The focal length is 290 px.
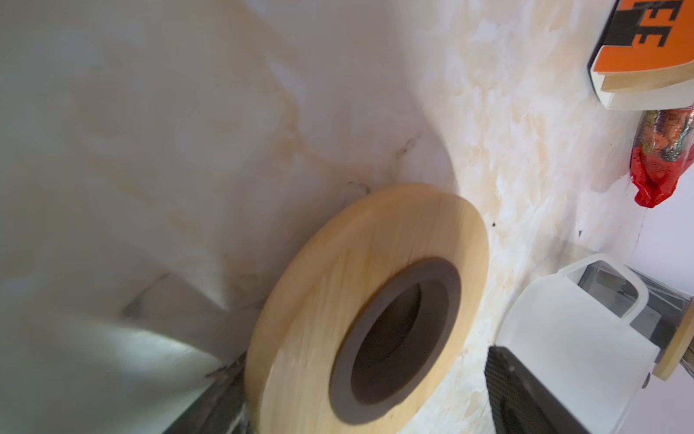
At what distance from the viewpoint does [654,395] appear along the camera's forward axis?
2.019ft

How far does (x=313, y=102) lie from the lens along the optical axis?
8.2 centimetres

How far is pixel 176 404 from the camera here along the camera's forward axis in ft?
0.309

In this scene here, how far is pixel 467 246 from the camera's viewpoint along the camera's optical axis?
0.351ft

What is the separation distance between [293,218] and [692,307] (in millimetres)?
453

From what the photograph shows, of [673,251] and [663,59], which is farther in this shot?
[673,251]

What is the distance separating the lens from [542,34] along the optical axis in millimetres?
130

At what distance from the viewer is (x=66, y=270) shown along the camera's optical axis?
67 mm

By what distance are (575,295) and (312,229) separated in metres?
0.237

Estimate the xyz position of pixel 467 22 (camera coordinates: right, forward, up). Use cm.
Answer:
(4.5, 10.2, 6.7)

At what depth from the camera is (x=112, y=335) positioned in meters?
0.077

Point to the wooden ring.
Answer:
(311, 314)

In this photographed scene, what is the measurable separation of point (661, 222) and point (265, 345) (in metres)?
0.842

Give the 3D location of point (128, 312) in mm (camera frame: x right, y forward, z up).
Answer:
(-52, 77, -21)

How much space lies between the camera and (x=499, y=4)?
107mm

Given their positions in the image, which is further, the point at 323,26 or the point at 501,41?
the point at 501,41

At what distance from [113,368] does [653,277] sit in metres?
1.026
